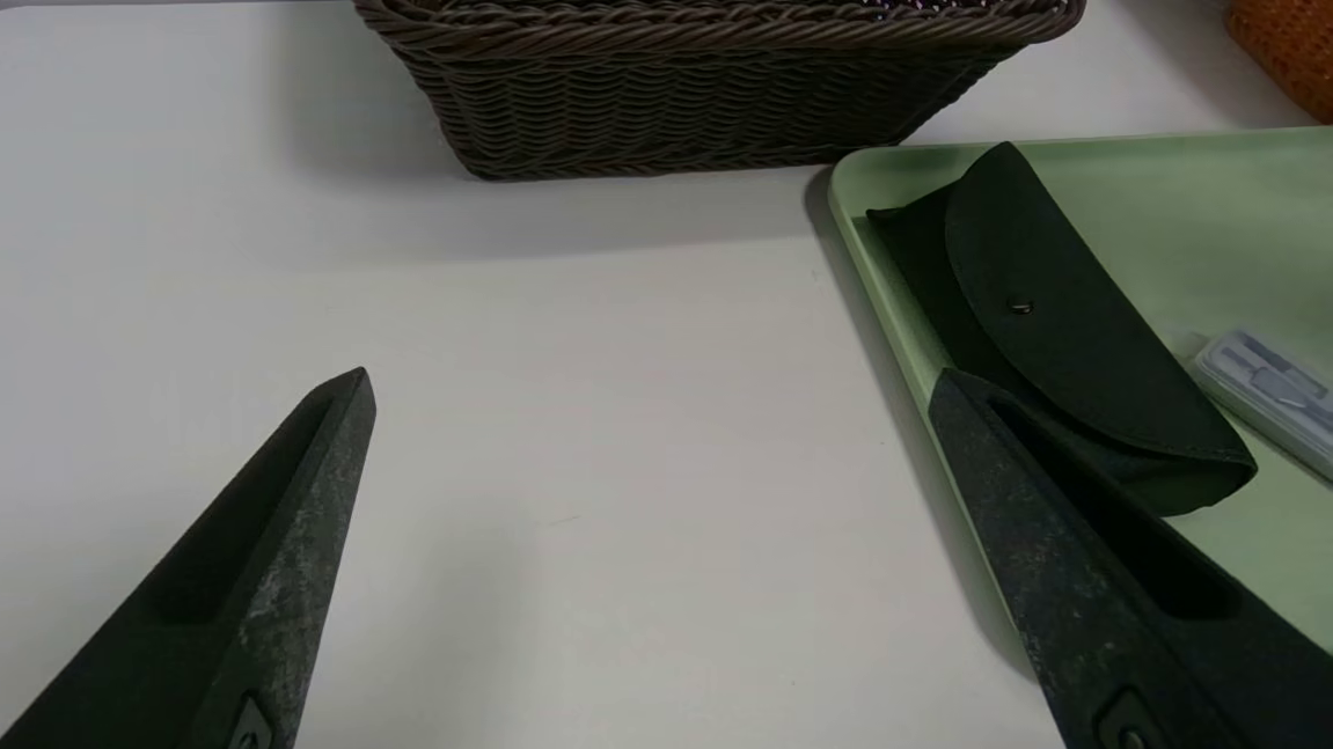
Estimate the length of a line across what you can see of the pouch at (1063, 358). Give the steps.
Real size ≈ 16.2 cm
Edges: (936, 192), (1182, 513)
Size in pixels = √((1182 - 936)² + (513 - 192)²) = 404 px
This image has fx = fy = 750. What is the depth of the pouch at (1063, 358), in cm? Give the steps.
Distance = focal length · real size / size in pixels = 750 · 16.2 / 404 = 30.1 cm
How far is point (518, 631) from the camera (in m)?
0.25
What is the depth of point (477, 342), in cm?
30.9
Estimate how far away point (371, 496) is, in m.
0.27
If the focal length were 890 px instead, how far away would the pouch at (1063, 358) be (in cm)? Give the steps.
Distance = focal length · real size / size in pixels = 890 · 16.2 / 404 = 35.7 cm
